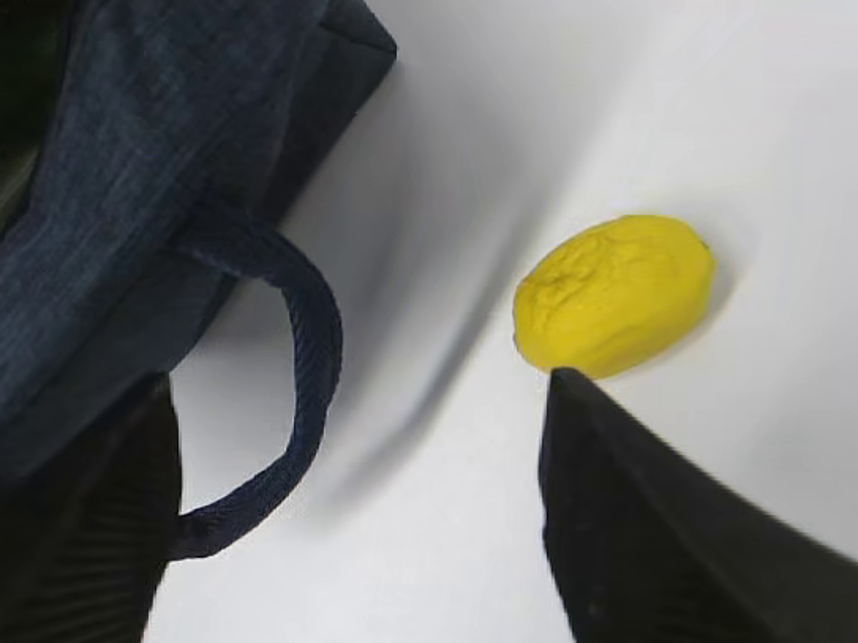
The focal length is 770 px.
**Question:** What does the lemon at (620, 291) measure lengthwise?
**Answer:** The physical length of the lemon at (620, 291) comes to roughly 2.7 inches.

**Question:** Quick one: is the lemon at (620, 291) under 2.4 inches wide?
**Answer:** Yes

